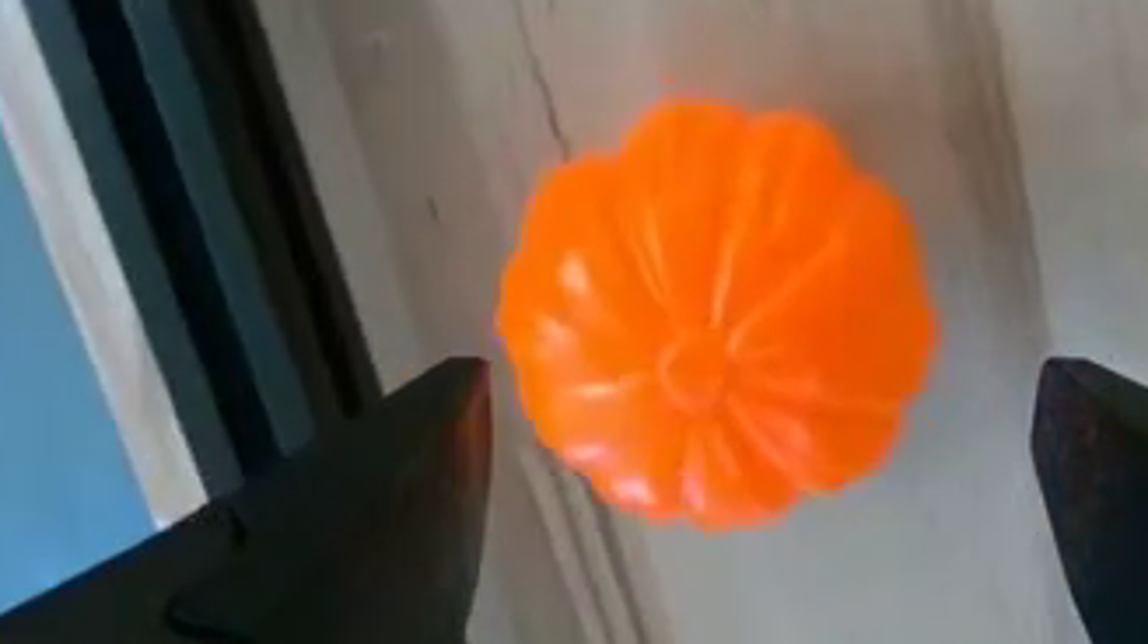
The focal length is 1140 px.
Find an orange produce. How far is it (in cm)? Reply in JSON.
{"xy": [719, 309], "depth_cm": 12.1}
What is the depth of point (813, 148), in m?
0.129
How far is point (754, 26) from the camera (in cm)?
14.7
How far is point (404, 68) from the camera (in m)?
0.153
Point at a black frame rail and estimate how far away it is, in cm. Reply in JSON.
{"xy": [131, 106], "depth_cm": 14.3}
